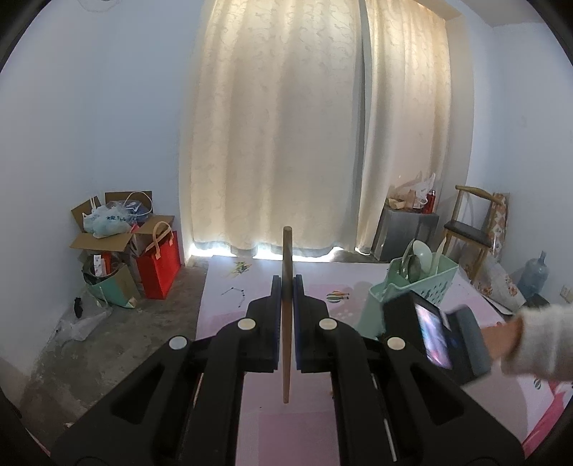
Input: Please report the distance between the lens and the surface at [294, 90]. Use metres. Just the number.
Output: 1.15
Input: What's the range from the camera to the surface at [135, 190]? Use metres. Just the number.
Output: 1.06
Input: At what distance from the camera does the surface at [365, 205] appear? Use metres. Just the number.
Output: 1.53
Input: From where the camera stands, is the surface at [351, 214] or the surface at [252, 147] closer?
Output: surface at [252, 147]
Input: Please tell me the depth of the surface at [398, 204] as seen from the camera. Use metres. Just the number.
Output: 1.49
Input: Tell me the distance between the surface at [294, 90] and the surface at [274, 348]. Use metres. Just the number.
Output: 1.41
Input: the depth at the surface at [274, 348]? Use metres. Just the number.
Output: 0.07
